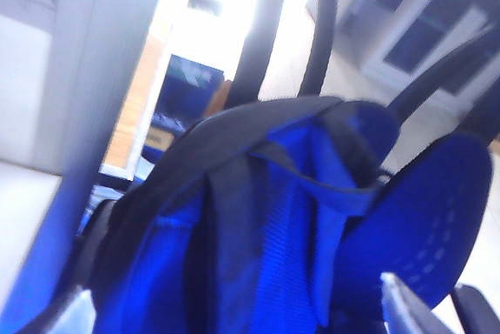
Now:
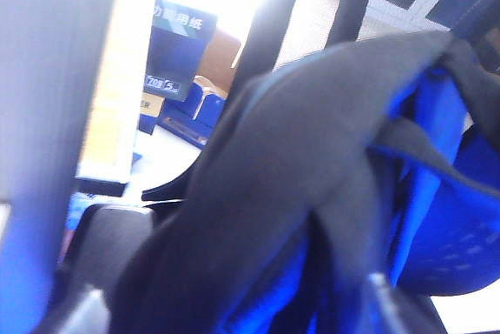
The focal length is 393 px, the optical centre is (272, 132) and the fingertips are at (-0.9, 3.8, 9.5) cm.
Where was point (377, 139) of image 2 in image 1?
[252, 149]
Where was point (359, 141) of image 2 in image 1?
[239, 148]
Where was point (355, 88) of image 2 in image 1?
[244, 124]
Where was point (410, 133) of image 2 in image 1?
[274, 149]
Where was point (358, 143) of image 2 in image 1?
[238, 149]
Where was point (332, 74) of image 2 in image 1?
[235, 117]
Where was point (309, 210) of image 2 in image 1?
[204, 173]
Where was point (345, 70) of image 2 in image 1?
[244, 115]
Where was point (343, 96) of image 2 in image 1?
[236, 128]
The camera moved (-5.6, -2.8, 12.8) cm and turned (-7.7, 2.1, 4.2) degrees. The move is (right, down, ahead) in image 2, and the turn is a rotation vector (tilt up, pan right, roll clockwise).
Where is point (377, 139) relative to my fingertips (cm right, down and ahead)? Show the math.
Match in image 1: (252, 149)
Lens distortion: small
With the camera's turn undone = (252, 149) rotated by (7.7, -2.1, -4.2) degrees = (237, 98)
Disparity in x = 237 − 377 = -140 px
Pixels from centre = 237 − 272 = -35 px
Depth = (focal length × move right − pixels from centre × move ahead) ÷ disparity = (393 × (-5.6) − (-35) × 12.8) ÷ (-140) = (-2200.8 − (-448)) ÷ (-140) = -1752.8 ÷ (-140) = 12.5 cm
Right of the camera = (x − centre x) × depth ÷ focal length = (377 − 272) × 12.5 ÷ 393 = 3.3 cm
Down from the camera = (y − centre y) × depth ÷ focal length = (139 − 132) × 12.5 ÷ 393 = 0.2 cm
From the fingertips = (right, down, depth) − fingertips = (3.3, 0.2, 12.5) − (-0.9, 3.8, 9.5) = (4.2, -3.6, 3.0) cm
Between the fingers? no
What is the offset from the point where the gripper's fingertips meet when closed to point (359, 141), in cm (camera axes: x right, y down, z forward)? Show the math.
Match in image 1: (239, 148)
Lens distortion: small
With the camera's turn undone = (239, 148) rotated by (7.7, -2.1, -4.2) degrees = (224, 98)
Disparity in x = 224 − 359 = -135 px
Pixels from centre = 224 − 272 = -48 px
Depth = (focal length × move right − pixels from centre × move ahead) ÷ disparity = (393 × (-5.6) − (-48) × 12.8) ÷ (-135) = (-2200.8 − (-614.4)) ÷ (-135) = -1586.4 ÷ (-135) = 11.8 cm
Right of the camera = (x − centre x) × depth ÷ focal length = (359 − 272) × 11.8 ÷ 393 = 2.6 cm
Down from the camera = (y − centre y) × depth ÷ focal length = (141 − 132) × 11.8 ÷ 393 = 0.3 cm
From the fingertips = (right, down, depth) − fingertips = (2.6, 0.3, 11.8) − (-0.9, 3.8, 9.5) = (3.5, -3.5, 2.3) cm
Between the fingers? no
